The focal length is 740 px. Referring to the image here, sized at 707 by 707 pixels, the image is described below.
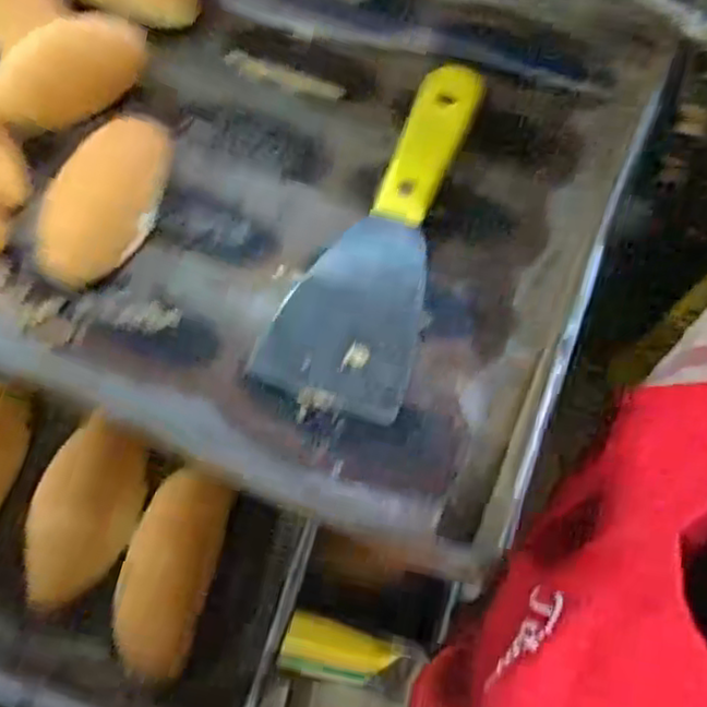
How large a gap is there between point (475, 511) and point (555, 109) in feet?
0.78

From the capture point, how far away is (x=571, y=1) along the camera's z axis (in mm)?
447

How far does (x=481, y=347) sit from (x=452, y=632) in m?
0.13

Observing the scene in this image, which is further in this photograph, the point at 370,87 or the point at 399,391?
the point at 370,87

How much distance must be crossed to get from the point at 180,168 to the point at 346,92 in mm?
107

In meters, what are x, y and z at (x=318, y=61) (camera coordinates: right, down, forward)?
(-0.021, -0.172, 0.437)

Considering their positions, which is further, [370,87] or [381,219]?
[370,87]

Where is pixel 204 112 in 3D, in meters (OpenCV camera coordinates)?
(-0.083, -0.134, 0.414)

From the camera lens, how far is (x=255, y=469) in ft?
1.09

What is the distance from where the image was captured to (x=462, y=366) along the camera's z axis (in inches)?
13.88

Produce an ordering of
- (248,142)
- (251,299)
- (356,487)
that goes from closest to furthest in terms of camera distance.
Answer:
(356,487) < (251,299) < (248,142)

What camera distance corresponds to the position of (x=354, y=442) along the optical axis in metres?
0.34

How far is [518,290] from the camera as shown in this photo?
1.215 ft

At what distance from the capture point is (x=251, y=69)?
0.43m

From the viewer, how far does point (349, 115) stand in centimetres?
42.3

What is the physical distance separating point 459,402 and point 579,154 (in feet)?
0.54

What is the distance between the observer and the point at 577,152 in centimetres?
41.0

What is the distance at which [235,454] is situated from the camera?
0.33m

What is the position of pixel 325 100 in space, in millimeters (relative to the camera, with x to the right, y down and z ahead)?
(-16, -144, 424)

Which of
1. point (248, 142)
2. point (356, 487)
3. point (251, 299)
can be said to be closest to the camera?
point (356, 487)

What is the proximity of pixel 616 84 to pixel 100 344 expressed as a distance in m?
0.32

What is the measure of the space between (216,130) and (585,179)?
204 mm

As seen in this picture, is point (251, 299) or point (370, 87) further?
point (370, 87)
